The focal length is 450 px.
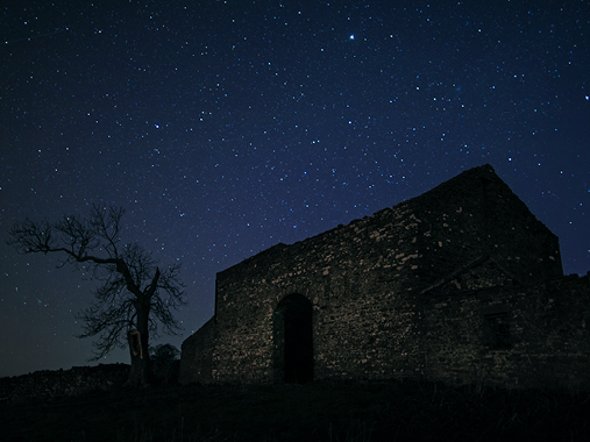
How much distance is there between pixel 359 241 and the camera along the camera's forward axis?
13.2 meters

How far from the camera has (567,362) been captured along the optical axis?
8.76 meters

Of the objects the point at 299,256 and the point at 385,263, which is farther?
the point at 299,256

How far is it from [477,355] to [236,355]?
9.36m

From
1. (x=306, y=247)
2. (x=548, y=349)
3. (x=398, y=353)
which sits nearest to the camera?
(x=548, y=349)

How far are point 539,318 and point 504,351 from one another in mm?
974

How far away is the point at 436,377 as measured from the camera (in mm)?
10480

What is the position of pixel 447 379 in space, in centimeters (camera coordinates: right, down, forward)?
(335, 351, 1029)

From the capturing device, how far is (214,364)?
17836 mm

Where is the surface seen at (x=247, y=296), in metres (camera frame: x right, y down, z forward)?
(-1.80, 2.83, 17.01)

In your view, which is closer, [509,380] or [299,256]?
[509,380]

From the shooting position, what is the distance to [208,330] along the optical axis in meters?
18.9

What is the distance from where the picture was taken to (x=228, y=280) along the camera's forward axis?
18232 mm

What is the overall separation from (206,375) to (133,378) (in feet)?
9.95

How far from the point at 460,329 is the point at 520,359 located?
4.35 feet

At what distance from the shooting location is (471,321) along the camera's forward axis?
10149 millimetres

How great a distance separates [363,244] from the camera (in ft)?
42.9

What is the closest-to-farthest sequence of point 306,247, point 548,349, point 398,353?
point 548,349 < point 398,353 < point 306,247

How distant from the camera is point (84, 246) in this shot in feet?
59.0

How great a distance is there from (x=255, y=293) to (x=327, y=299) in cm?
382

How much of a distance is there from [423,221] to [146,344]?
446 inches

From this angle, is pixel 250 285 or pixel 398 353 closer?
pixel 398 353

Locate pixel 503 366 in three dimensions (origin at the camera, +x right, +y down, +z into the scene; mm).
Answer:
(4206, 2962, 9518)
